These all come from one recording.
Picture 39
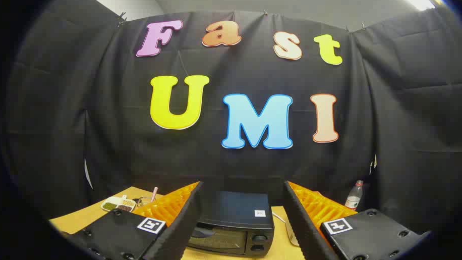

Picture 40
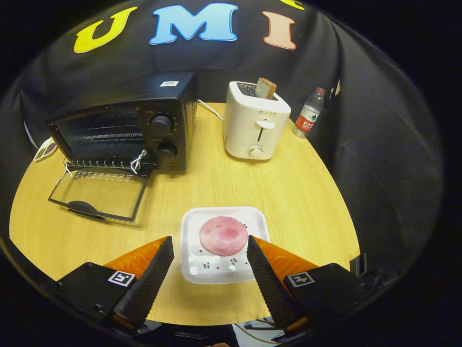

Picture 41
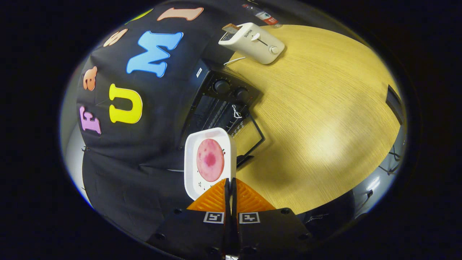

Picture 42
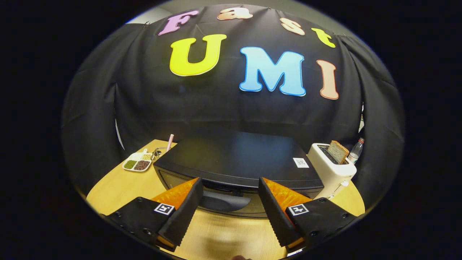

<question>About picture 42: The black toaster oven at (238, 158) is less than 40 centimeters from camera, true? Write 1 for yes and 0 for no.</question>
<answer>1</answer>
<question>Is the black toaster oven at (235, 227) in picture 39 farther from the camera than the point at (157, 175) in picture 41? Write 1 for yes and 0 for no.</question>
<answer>0</answer>
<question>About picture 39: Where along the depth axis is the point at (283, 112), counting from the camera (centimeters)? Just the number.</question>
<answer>81.9</answer>
